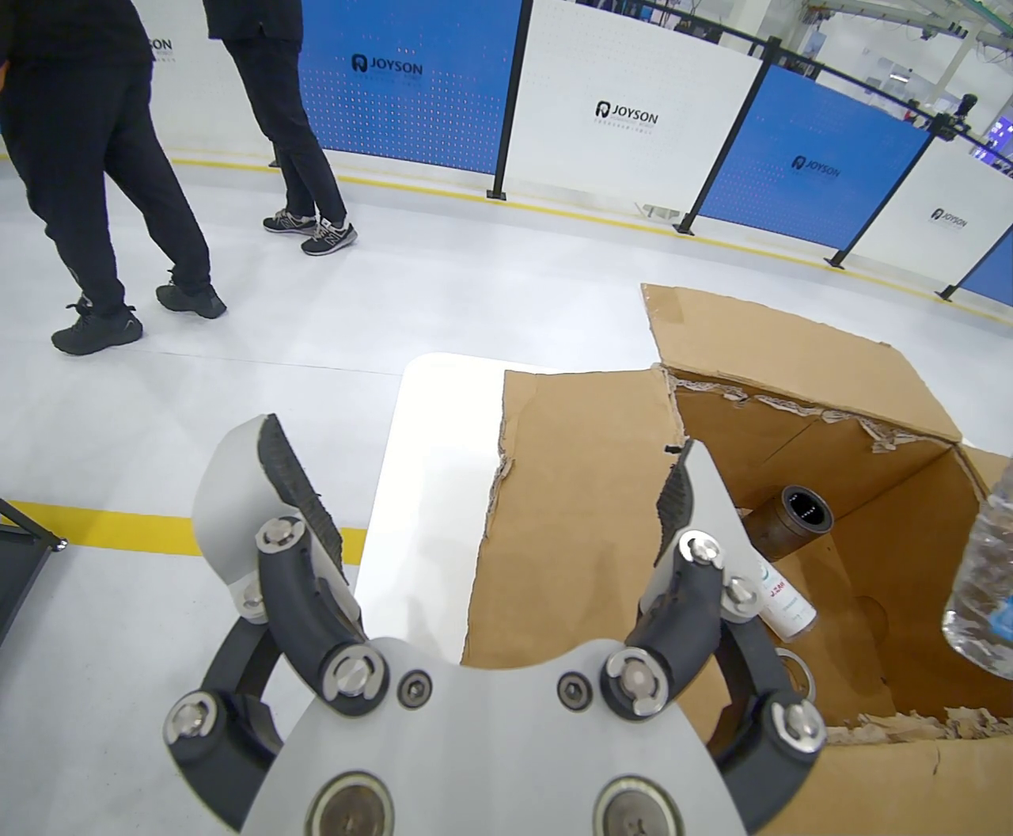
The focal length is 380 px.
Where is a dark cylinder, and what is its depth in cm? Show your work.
Pixel: (794, 517)
Endpoints: (775, 497), (802, 546)
Size in pixels = √((802 − 775)² + (546 − 497)²) = 56 px
Real size ≈ 5.1 cm
Depth = focal length × real size ÷ size in pixels = 380 × 5.1 ÷ 56 = 34.6 cm
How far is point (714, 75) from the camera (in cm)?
205.5
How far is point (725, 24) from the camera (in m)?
1.887
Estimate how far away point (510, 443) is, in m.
0.260
